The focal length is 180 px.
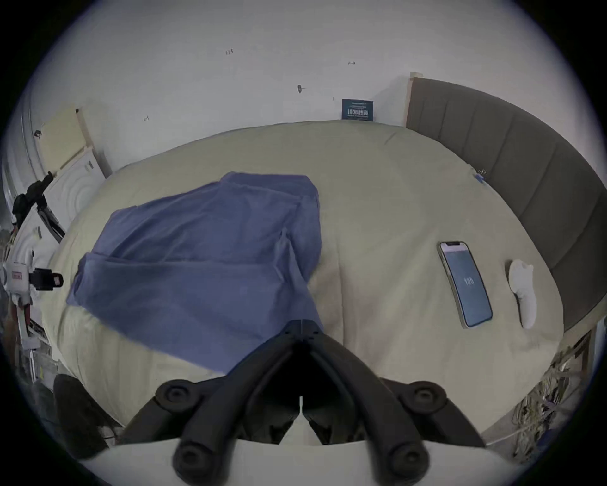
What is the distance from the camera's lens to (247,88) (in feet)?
2.221

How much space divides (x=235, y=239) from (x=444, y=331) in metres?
0.319

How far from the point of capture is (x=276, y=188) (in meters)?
0.324

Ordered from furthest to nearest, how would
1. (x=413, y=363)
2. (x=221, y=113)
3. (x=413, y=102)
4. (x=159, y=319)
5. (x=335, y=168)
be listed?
(x=221, y=113) → (x=413, y=102) → (x=335, y=168) → (x=159, y=319) → (x=413, y=363)

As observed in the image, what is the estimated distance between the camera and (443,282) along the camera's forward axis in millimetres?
204

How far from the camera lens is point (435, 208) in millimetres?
292

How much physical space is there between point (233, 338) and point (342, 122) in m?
0.939

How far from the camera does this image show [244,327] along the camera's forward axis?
17.6 centimetres

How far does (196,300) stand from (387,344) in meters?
0.234

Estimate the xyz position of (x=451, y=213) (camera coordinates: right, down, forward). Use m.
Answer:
(0.301, -0.061, 0.282)

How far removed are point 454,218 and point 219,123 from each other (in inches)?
44.41

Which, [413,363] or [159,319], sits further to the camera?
[159,319]

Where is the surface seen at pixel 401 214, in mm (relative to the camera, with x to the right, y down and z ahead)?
(176, -52, 289)

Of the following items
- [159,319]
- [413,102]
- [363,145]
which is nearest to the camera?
[159,319]

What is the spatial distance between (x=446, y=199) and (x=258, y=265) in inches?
15.70

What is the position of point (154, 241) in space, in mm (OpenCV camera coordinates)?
(-269, -4, 253)

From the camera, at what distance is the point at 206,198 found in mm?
322

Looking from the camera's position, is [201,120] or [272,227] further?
[201,120]

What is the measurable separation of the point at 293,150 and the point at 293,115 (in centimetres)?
52.5

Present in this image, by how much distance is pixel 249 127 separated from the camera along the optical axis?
2.694ft

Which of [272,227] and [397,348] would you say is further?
[272,227]

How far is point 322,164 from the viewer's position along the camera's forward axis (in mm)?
417

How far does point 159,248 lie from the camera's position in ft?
0.813
